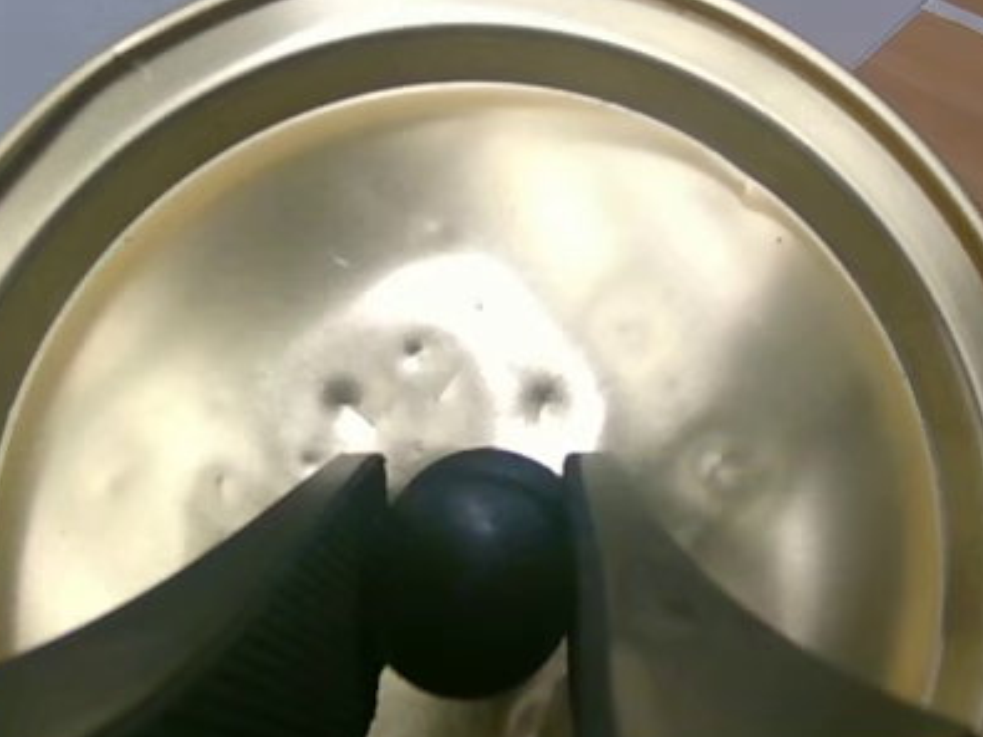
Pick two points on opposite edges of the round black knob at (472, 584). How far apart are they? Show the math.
Actual size: about 2.9 cm
Edge pixels: (472, 451), (472, 695)
Size in the image = 695 - 451 = 244 px
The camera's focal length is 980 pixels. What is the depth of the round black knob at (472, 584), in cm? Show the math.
Distance = focal length * actual size / size in the image = 980 * 2.9 / 244 = 11.6 cm
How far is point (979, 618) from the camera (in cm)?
13.1
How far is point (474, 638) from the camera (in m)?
0.114
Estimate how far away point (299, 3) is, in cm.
14.5
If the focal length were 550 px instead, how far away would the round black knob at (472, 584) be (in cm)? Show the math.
Distance = focal length * actual size / size in the image = 550 * 2.9 / 244 = 6.5 cm
